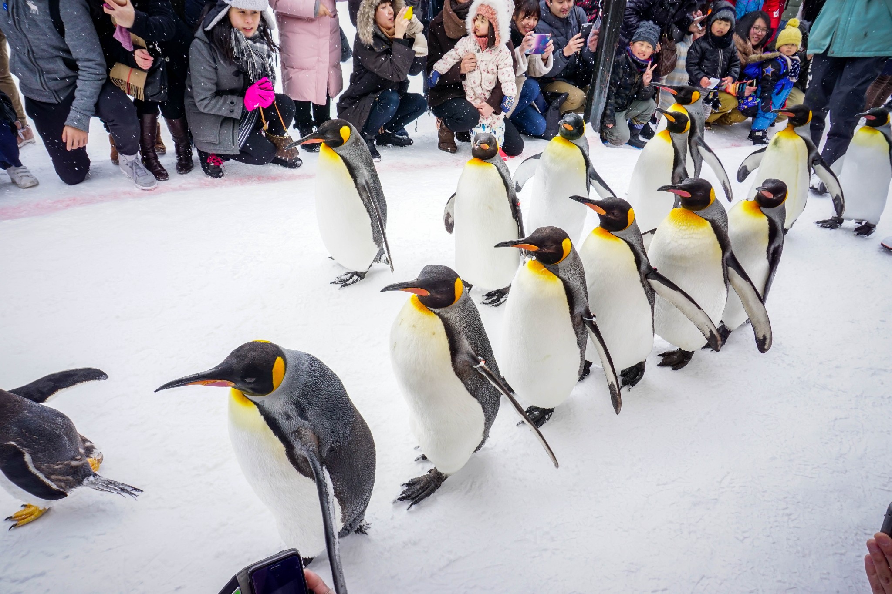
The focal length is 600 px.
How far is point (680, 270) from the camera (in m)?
2.758
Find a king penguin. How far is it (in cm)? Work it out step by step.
Position in the image: (445, 375)
Edge pixels: (433, 264), (456, 471)
Size in pixels = √((456 - 433)² + (471 - 264)²) = 208 px
Physical size ≈ 74.0 cm
Distance from the camera = focal length · physical size / size in pixels = 600 · 74.0 / 208 = 213.5 cm
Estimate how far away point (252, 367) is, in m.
1.700
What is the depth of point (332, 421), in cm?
187.5
